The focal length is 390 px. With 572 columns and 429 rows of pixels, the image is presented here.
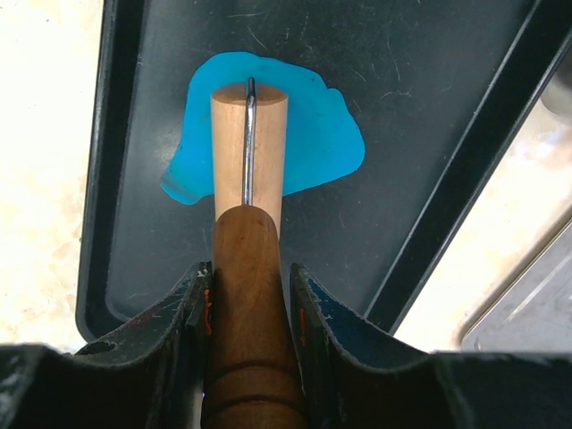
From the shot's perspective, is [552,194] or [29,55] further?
[552,194]

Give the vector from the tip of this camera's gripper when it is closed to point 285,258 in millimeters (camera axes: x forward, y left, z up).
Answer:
(135, -12, -11)

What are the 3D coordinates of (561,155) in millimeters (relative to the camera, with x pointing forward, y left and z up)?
(281, -194, 42)

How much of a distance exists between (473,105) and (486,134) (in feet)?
0.066

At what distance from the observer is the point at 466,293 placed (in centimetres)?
33.8

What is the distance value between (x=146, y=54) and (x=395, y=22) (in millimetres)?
136

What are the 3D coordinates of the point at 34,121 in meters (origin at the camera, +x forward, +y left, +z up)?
(0.206, 0.140, 0.052)

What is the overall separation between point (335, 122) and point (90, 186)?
0.502 feet

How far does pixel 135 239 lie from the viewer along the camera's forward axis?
254 mm

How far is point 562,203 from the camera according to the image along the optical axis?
0.998ft

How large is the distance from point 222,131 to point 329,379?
0.539ft

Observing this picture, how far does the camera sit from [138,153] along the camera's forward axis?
8.86 inches

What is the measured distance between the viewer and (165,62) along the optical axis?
20.3cm

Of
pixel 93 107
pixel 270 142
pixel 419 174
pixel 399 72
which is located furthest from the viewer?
pixel 419 174

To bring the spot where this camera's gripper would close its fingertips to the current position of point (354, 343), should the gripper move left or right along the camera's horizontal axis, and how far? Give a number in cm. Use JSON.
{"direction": "right", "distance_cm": 2.5}

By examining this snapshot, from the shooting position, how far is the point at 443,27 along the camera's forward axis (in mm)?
220

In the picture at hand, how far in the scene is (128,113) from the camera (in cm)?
21.3

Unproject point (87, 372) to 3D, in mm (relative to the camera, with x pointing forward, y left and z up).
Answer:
(32, 17, -14)

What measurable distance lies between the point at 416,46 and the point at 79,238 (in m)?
0.239

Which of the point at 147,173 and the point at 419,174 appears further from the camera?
the point at 419,174

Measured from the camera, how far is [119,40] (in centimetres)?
19.3

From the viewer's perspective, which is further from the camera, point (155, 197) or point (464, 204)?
point (464, 204)

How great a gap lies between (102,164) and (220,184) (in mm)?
81

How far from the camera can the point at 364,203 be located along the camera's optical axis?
0.889 ft

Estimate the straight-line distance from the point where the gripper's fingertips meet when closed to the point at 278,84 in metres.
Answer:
0.118

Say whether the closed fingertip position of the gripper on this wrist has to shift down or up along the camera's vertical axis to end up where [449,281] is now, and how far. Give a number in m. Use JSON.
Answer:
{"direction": "down", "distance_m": 0.034}

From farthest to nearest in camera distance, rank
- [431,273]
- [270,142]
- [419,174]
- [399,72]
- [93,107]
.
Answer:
[431,273]
[419,174]
[399,72]
[93,107]
[270,142]
